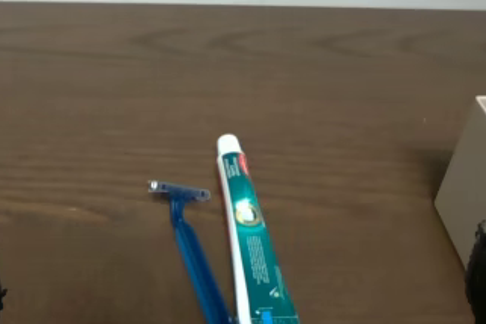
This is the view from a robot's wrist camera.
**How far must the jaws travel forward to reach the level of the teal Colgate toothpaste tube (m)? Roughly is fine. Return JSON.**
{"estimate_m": 0.12}

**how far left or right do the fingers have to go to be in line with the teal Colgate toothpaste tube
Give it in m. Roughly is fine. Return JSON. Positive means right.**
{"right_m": 0.02}

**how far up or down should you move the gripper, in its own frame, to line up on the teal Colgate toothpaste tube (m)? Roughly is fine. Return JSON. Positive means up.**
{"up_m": -0.15}

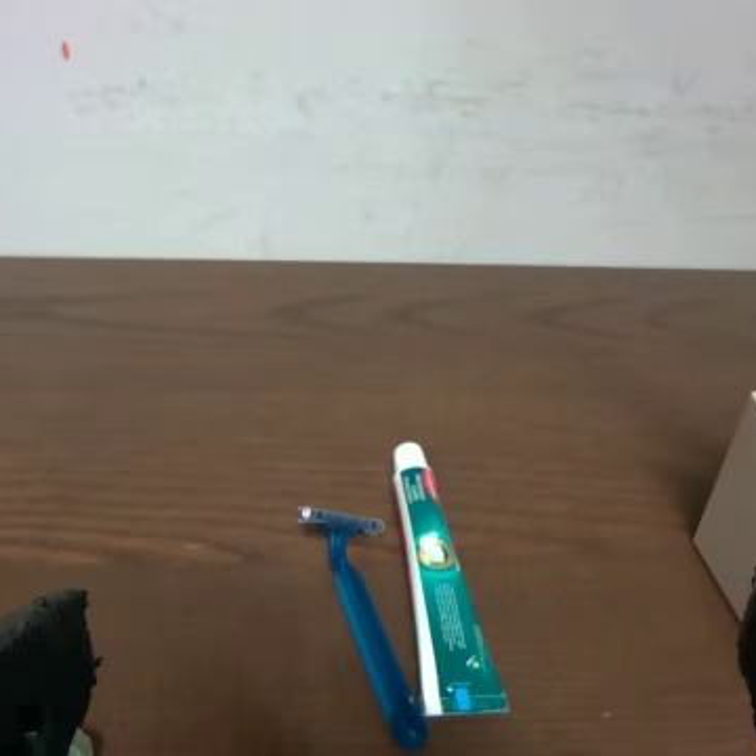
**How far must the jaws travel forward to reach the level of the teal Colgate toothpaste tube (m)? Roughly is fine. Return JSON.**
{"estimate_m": 0.12}

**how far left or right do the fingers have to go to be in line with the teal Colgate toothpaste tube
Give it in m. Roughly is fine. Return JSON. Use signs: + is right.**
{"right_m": 0.02}

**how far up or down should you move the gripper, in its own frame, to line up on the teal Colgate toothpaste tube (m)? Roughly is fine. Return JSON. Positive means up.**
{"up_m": -0.15}

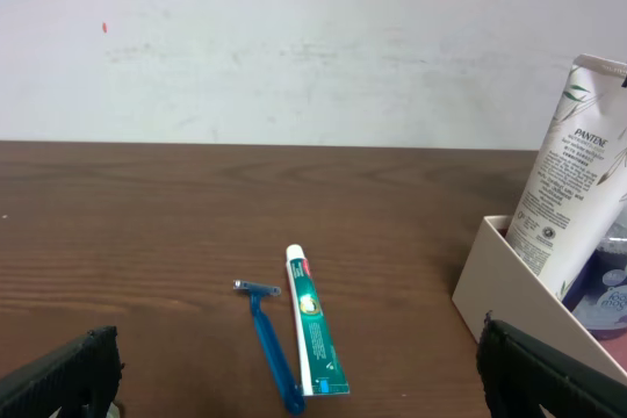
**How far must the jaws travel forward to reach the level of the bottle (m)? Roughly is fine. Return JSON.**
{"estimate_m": 0.15}

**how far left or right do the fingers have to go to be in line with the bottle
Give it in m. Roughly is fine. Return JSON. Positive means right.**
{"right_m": 0.24}

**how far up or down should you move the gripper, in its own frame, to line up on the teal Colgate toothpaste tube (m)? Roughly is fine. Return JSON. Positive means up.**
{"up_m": -0.15}

